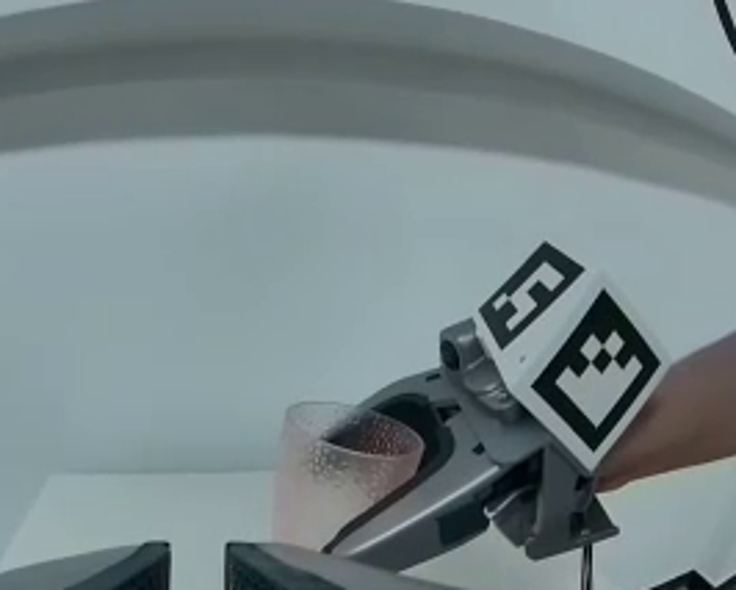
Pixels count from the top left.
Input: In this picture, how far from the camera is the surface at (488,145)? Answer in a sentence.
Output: The camera sees the surface at (488,145) at a depth of 797 millimeters.
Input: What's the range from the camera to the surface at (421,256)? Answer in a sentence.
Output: In this image, the depth of the surface at (421,256) is roughly 778 millimeters.
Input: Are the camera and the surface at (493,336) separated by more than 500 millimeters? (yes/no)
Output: no
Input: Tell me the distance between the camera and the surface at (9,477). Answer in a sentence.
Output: In this image, the depth of the surface at (9,477) is roughly 561 millimeters.
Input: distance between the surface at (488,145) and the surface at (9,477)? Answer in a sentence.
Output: As the crow flies, the surface at (488,145) to the surface at (9,477) is 1124 millimeters.
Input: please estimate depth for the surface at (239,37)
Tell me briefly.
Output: The surface at (239,37) is at a depth of 597 millimeters.
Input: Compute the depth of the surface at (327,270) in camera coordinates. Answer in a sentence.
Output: The camera is separated from the surface at (327,270) by 722 millimeters.
